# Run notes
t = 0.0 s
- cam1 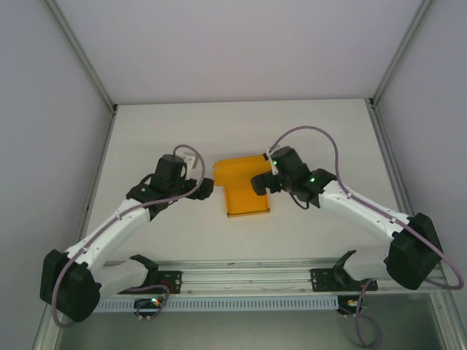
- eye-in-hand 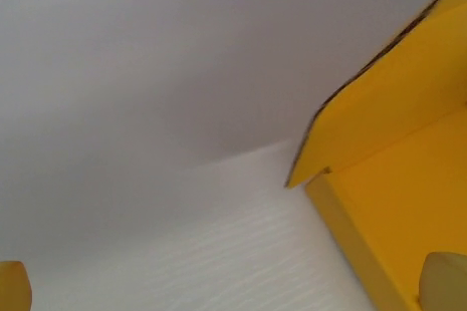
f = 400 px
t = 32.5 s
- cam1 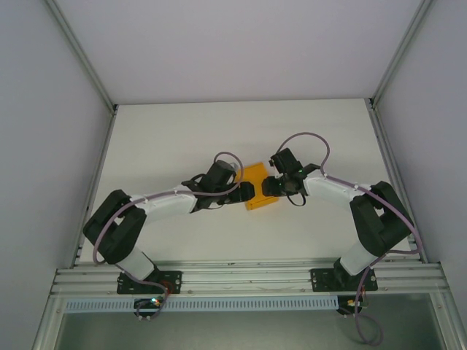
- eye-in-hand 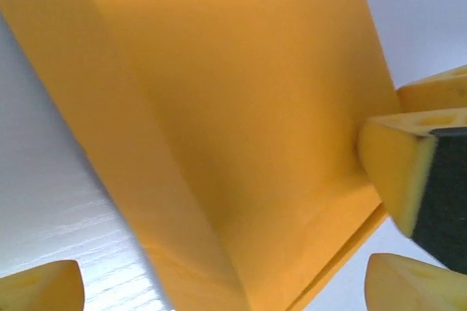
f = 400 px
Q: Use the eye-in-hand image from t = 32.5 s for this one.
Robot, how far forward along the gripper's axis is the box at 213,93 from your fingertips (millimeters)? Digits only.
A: 33
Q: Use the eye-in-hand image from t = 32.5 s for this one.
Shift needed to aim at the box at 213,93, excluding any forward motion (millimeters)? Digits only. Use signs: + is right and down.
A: -2, -34
